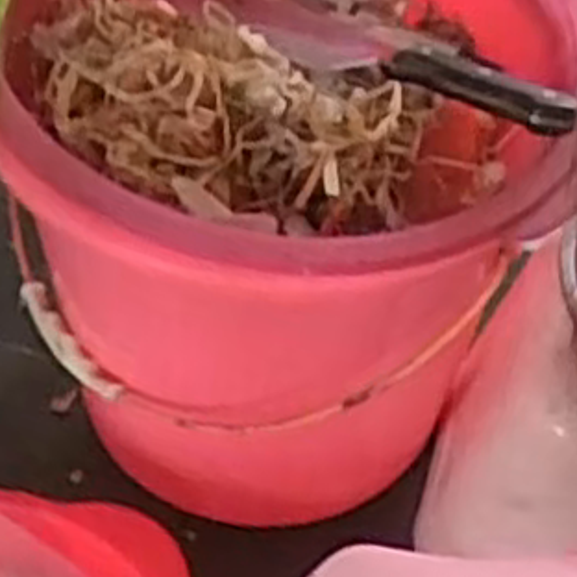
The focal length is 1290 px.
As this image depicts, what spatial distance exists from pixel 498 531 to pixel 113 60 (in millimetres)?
367

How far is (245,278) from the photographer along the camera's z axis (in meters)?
0.59

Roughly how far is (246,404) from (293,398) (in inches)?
1.08

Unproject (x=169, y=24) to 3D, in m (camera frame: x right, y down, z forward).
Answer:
(-0.065, -0.143, 0.696)

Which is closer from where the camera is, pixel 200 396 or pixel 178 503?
pixel 200 396

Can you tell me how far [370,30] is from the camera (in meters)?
0.76

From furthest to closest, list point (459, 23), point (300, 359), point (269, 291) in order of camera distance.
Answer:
1. point (459, 23)
2. point (300, 359)
3. point (269, 291)

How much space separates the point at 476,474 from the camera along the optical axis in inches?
31.01

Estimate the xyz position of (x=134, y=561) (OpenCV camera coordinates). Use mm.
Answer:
(-84, 149, 721)

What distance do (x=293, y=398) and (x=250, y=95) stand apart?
17.2cm

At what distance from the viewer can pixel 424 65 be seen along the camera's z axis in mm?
682

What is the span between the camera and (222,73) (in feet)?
2.11

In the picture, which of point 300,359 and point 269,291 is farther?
point 300,359

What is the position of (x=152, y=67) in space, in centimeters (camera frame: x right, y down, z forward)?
(-6.6, -10.7, 62.4)

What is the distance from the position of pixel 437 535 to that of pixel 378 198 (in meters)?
0.27

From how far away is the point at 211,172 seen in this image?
2.074 ft

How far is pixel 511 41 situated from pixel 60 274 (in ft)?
0.99

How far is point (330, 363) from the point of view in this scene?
2.262ft

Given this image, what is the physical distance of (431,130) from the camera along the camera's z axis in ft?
2.31

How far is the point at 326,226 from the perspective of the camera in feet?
2.20

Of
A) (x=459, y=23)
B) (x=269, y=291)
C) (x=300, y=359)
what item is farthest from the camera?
(x=459, y=23)

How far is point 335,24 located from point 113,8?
0.448 feet
